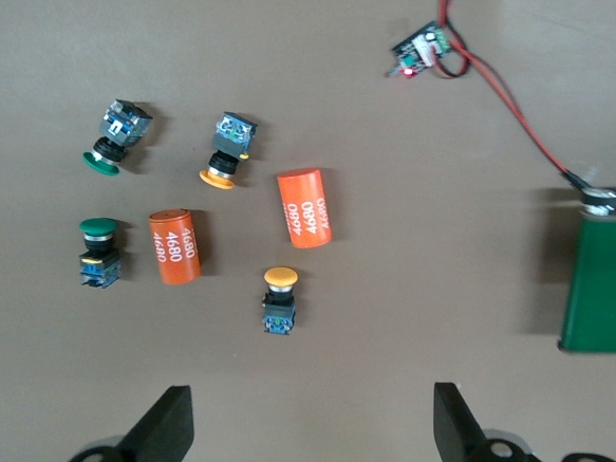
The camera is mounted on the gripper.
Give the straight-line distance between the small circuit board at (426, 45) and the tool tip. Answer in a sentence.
From the end effector fingertips to the small circuit board at (426, 45) it is 36.0 cm.

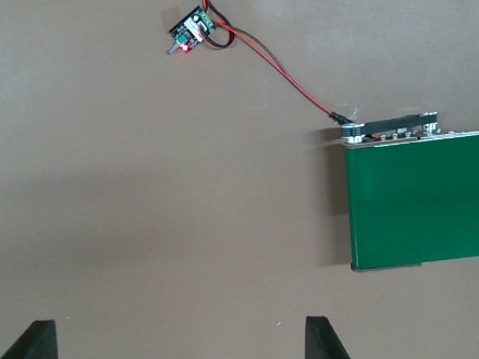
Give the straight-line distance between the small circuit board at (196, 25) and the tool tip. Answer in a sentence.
From the end effector fingertips to the small circuit board at (196, 25) it is 42.1 cm.

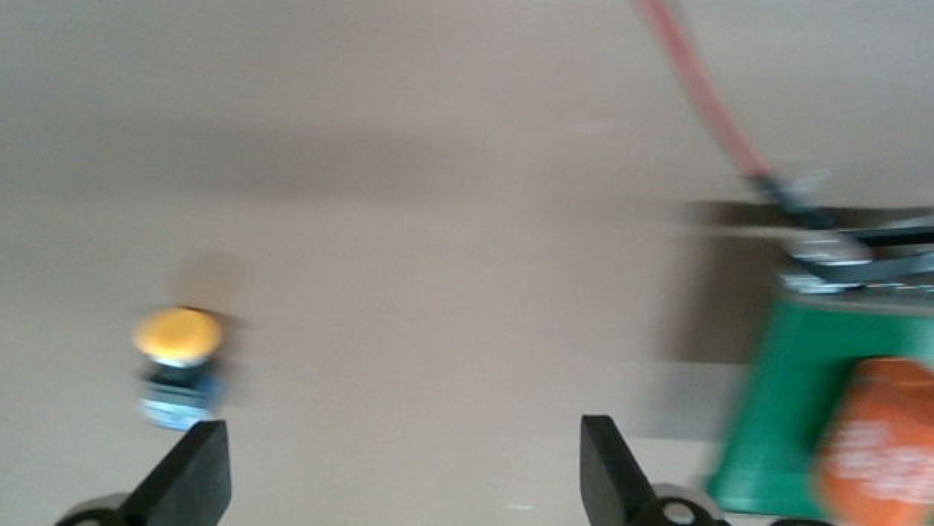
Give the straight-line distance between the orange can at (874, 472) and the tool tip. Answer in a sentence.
From the end effector fingertips to the orange can at (874, 472) it is 27.9 cm.

